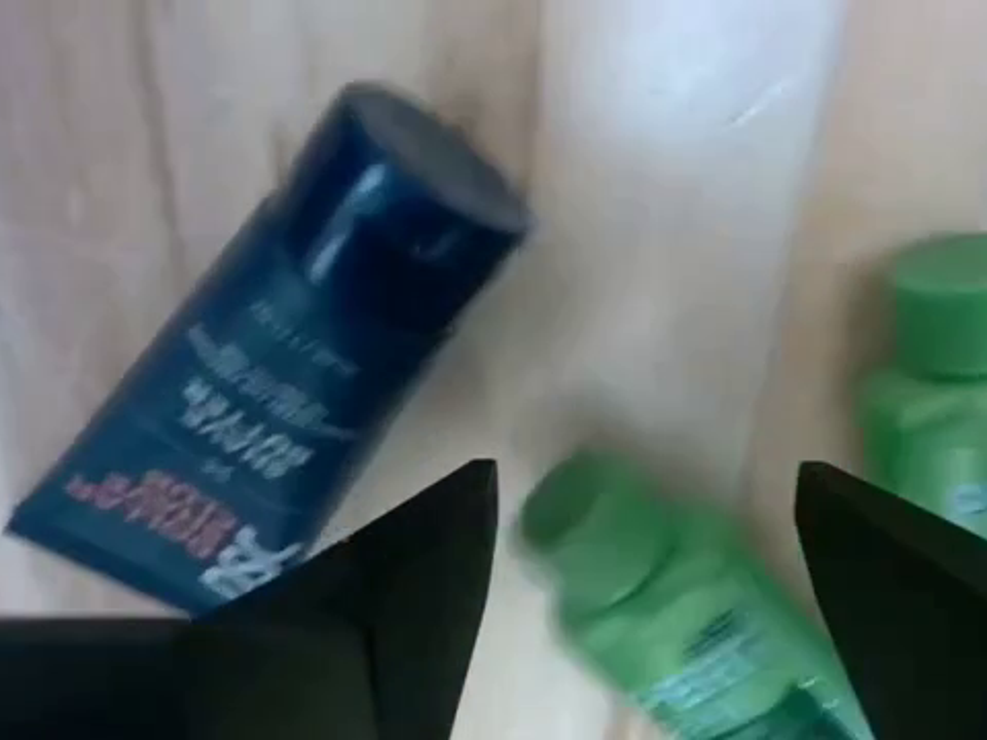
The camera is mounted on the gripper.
(1) From the camera's view, can you rule out the small bright green bottle at (677, 599) being to the left of the dark navy tube? Return JSON.
Solution: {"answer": "yes"}
(2) If every pixel's x is replaced by image width minus x, does the small bright green bottle at (677, 599) then sit to the left or right of the dark navy tube? Return JSON.
Solution: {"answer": "left"}
(3) Viewed upside down, would the small bright green bottle at (677, 599) look lower in the photo than the dark navy tube? Return JSON.
Solution: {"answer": "no"}
